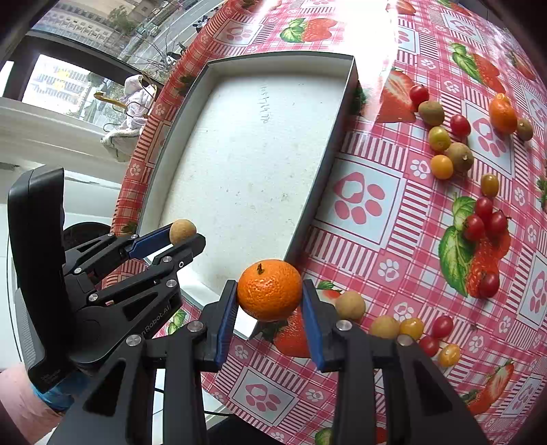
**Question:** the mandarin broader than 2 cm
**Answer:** yes

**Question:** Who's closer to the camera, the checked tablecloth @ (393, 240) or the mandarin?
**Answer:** mandarin

